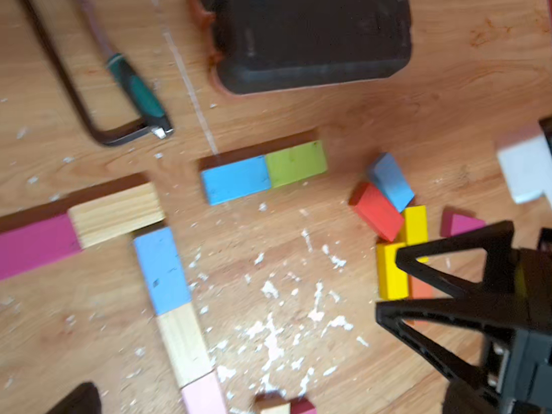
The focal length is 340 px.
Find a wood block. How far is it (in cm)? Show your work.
Pixel: (123, 212)
Edge pixels: (109, 195), (123, 234)
Apparent span = √((123 - 109)² + (234 - 195)²) = 41 px
Actual span ≈ 2.9 cm
Distance = focal length × actual span / apparent span = 340 × 2.9 / 41 = 24.0 cm
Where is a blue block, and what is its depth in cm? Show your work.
Pixel: (160, 262)
Edge pixels: (150, 232), (174, 308)
Apparent span = √((174 - 150)² + (308 - 232)²) = 80 px
Actual span ≈ 6.0 cm
Distance = focal length × actual span / apparent span = 340 × 6.0 / 80 = 25.5 cm
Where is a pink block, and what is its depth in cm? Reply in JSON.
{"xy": [28, 247], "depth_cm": 22.9}
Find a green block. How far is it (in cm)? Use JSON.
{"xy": [294, 163], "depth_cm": 31.3}
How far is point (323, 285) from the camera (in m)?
0.343
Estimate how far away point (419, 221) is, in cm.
37.7
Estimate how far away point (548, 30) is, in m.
0.499
